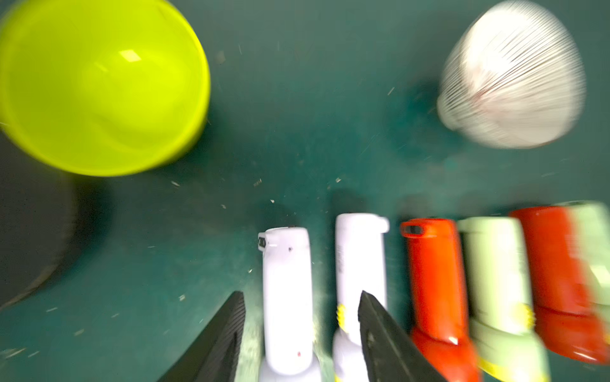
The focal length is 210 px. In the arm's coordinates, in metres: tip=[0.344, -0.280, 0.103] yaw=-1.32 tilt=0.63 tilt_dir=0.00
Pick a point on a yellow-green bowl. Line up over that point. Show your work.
Yellow-green bowl: pixel (98, 83)
Going straight down, the gripper lands at: (287, 272)
Error right in the picture ≈ -0.139 m
Error up in the picture ≈ 0.129 m
Picture right, in the arm's axes = (cos(yaw), sin(yaw)) = (cos(-1.32), sin(-1.32)) = (0.248, -0.969)
Picture up, in the arm's axes = (-sin(yaw), cos(yaw)) = (0.969, 0.248)
Move = error right * picture right + error up * picture up = -0.139 * (0.248, -0.969) + 0.129 * (0.969, 0.248) = (0.091, 0.167) m
New position = tip + move = (0.344, -0.280) + (0.091, 0.167) = (0.435, -0.113) m
Distance to move = sqrt(0.091^2 + 0.167^2) = 0.190 m
Lined up before moving (within 0.02 m)? 0.190 >= 0.02, so no
